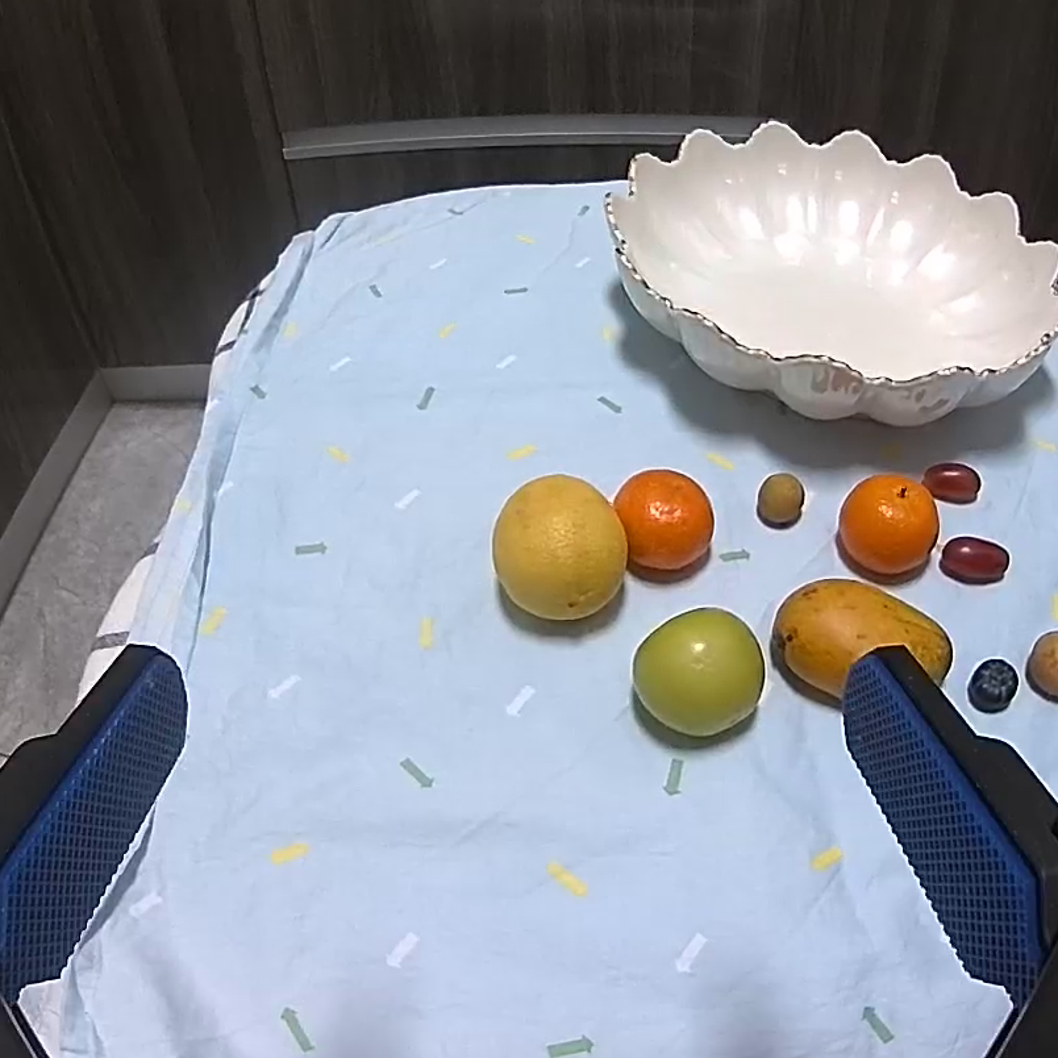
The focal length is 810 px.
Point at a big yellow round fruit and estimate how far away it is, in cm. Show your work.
Pixel: (557, 534)
Opposite edges: (559, 475), (559, 620)
Size in pixels = 620 - 475 = 145 px
Physical size ≈ 5.7 cm
Distance from the camera = focal length * physical size / size in pixels = 810 * 5.7 / 145 = 31.8 cm
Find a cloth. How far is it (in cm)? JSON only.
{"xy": [432, 938], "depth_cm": 23.1}
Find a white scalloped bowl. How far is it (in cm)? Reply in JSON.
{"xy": [841, 279], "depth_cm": 50.2}
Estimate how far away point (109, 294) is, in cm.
102.4
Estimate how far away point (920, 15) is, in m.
0.718
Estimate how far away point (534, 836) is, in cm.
25.9
